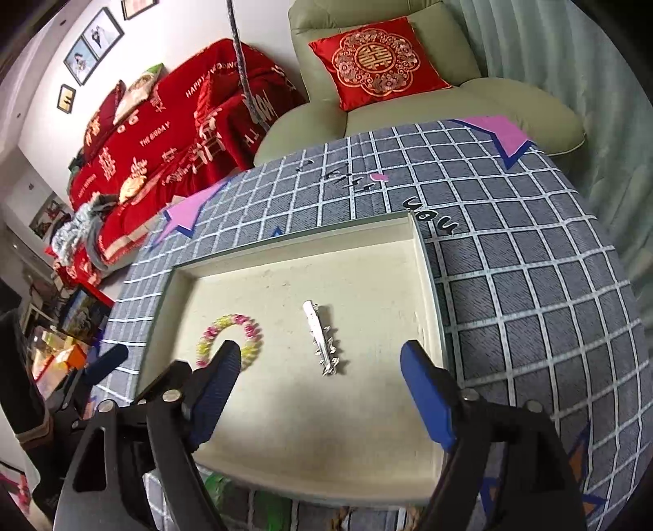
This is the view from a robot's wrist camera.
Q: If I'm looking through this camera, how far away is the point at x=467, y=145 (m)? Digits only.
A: 0.269
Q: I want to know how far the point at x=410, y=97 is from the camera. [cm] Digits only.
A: 62.6
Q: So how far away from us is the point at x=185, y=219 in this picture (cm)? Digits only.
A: 43.0
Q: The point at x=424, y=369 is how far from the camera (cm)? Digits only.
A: 8.8
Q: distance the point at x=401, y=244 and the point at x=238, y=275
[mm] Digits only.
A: 179
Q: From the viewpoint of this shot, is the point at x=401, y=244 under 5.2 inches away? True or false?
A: false
